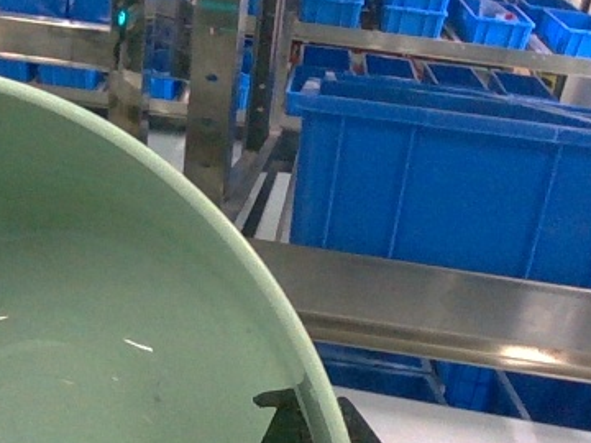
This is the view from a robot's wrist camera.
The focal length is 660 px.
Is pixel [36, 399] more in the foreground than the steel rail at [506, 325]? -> Yes
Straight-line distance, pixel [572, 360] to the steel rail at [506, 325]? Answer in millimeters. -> 74 millimeters
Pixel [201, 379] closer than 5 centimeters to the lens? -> No
